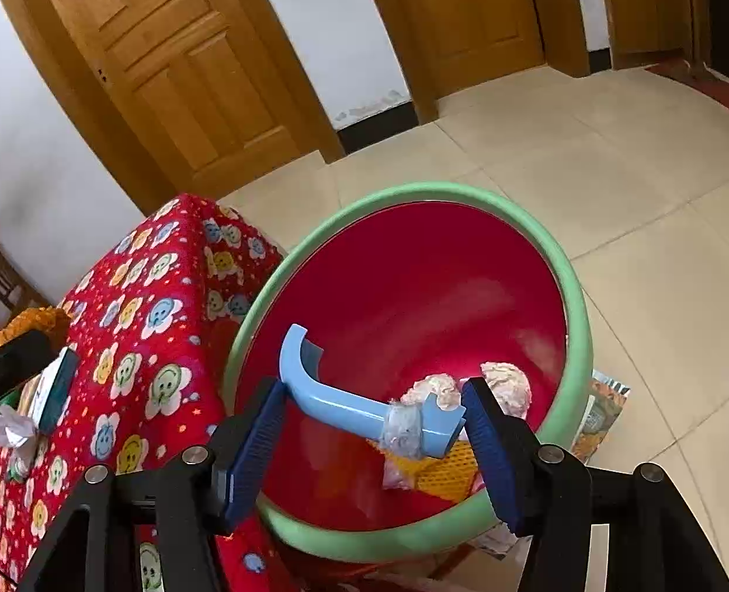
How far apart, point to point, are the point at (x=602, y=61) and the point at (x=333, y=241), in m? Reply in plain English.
Looks like 2.0 m.
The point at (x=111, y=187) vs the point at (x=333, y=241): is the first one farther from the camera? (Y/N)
Y
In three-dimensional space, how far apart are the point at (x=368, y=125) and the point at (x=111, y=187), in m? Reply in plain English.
Just about 1.2 m.
